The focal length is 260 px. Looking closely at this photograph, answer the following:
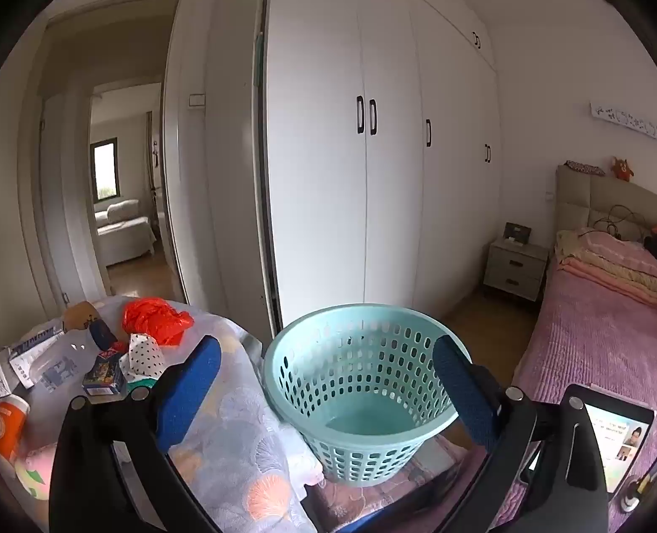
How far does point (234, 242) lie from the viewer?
2.721ft

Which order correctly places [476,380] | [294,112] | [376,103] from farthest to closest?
[376,103] > [294,112] > [476,380]

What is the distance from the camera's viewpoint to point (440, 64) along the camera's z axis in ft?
2.854

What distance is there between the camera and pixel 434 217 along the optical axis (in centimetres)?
110.8

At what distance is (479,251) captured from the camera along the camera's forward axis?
65.18 inches

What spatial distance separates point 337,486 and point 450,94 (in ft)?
4.917

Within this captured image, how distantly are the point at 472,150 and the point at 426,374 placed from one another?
4.576 ft

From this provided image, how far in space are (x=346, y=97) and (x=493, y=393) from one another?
771 millimetres

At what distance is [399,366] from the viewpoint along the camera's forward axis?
1.361 ft

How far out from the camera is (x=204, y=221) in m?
1.018

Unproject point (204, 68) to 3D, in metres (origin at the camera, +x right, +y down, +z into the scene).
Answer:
(-0.533, -0.851, 0.771)

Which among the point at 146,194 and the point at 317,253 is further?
the point at 146,194

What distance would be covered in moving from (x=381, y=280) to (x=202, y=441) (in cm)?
86.0

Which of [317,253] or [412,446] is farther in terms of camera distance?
[317,253]

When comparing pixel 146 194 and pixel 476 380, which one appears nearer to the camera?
pixel 476 380

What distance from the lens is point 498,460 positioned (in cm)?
4.0

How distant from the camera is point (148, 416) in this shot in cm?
5.4

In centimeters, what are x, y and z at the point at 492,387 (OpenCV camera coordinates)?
(5.6, 4.1, 6.8)

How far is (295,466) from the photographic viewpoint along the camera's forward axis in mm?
225

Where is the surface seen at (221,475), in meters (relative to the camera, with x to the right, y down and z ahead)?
(-0.086, 0.168, 0.144)

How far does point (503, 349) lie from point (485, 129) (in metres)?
1.387

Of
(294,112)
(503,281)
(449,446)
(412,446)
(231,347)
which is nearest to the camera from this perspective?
(412,446)

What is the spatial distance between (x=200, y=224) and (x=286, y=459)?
102.9 cm
